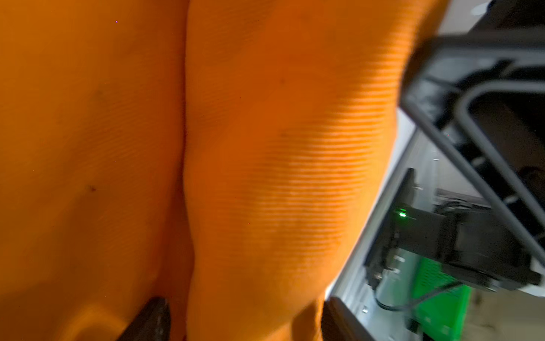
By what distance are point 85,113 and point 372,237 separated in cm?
37.3

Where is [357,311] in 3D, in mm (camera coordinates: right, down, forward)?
(116, 182, 363)

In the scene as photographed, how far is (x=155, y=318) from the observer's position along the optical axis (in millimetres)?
75

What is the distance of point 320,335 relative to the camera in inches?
3.51

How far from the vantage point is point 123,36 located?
0.070 meters

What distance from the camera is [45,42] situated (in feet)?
0.190

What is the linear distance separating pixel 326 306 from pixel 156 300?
58 millimetres

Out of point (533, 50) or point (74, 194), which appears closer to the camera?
point (533, 50)

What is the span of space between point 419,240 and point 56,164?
0.422 metres

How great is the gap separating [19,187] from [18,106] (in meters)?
0.020

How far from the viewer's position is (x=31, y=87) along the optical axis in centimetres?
5.8

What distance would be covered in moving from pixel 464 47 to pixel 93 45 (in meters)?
0.089

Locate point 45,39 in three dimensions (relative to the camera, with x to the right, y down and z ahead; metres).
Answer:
(-0.058, -0.031, 0.058)

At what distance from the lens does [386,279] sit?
427mm

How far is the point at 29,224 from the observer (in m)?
0.065

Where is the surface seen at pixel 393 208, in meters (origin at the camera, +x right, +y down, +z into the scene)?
(0.185, 0.055, 0.408)

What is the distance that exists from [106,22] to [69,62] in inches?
0.58

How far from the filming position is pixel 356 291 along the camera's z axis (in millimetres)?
351

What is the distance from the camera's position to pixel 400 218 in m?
0.405
